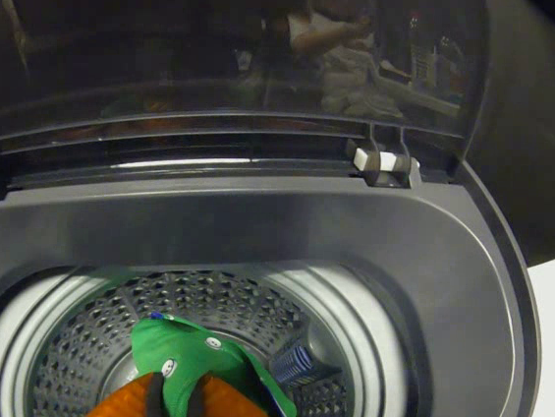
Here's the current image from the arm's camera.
lid visible: yes
depth to the washing machine at [187, 227] (cm): 15.6
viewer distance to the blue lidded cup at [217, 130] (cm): not visible
closer to camera (point [324, 130] vs point [261, 83]): point [261, 83]
viewer distance to point [180, 43] (cm): 12.5
